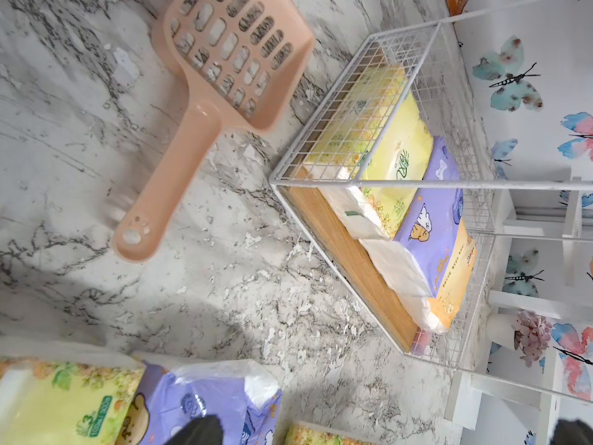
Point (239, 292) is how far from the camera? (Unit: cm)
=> 29.2 centimetres
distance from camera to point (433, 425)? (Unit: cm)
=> 56.4 centimetres
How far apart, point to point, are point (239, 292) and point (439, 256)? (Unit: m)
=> 0.204 metres
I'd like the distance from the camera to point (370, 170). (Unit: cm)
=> 29.4 centimetres
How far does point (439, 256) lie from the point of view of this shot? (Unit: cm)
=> 36.9 centimetres
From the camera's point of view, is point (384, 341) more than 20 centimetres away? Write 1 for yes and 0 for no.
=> 1
